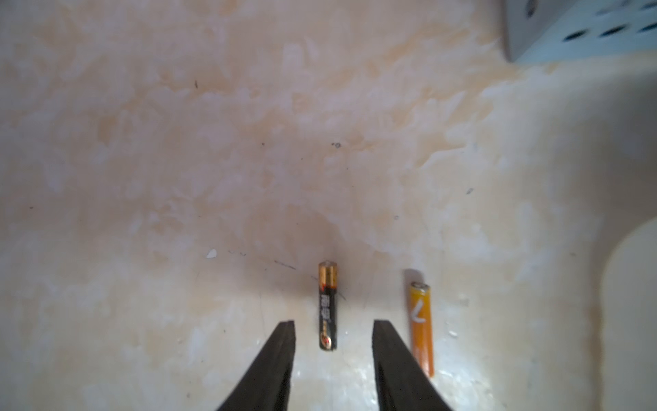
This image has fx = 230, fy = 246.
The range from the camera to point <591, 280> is 11.8 cm.
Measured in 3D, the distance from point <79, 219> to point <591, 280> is 31.1 cm.
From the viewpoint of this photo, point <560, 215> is 12.1 cm away.
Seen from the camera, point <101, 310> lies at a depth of 15.5 cm.
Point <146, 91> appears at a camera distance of 15.6 cm.
